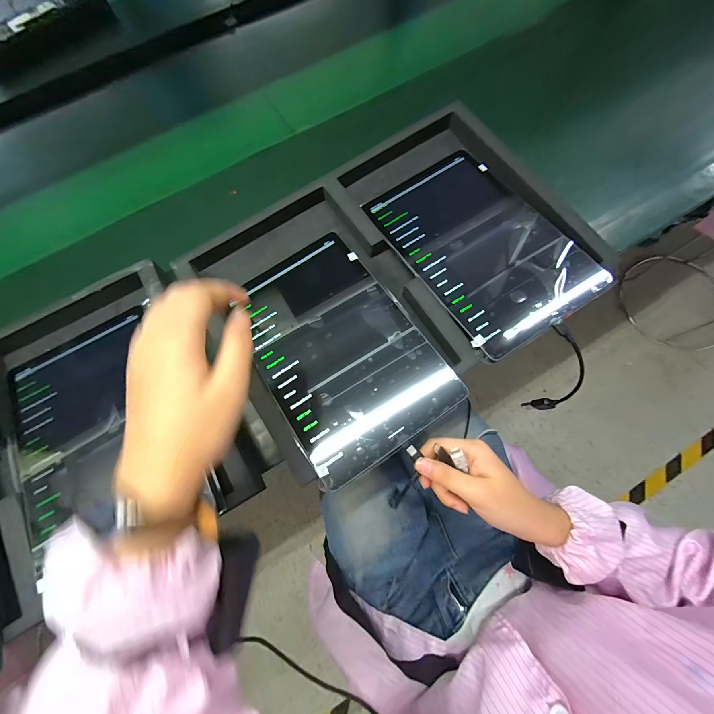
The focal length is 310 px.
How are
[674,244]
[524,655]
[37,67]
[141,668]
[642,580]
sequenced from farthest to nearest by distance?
1. [674,244]
2. [37,67]
3. [642,580]
4. [524,655]
5. [141,668]

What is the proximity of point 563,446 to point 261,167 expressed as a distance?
1.126m

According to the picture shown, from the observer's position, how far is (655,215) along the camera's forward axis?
1.379 feet

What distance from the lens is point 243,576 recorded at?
0.722ft

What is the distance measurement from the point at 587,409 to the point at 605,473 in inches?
8.09

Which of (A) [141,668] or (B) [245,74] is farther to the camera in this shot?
(B) [245,74]

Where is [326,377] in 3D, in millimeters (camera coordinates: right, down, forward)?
(-32, 21, 328)

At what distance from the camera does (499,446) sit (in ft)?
1.662

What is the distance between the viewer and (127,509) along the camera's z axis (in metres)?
0.161

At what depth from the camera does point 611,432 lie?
1.028 meters

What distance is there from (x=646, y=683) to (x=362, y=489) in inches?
12.58

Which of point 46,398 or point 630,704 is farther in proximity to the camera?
point 46,398

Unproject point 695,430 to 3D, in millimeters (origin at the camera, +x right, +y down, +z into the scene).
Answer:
(1121, 244, 1032)

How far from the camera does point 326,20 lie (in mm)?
1008

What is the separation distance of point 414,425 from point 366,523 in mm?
226

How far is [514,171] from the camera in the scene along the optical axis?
1.258 feet

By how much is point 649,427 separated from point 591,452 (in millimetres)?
209

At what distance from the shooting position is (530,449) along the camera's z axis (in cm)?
96.6

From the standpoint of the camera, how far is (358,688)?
1.236ft

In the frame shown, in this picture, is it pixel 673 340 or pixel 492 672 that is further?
pixel 673 340

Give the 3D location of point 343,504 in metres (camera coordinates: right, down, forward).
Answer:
(-0.019, 0.219, 0.462)

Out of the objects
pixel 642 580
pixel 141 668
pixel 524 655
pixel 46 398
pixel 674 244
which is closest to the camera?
pixel 141 668

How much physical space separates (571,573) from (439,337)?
0.246 m
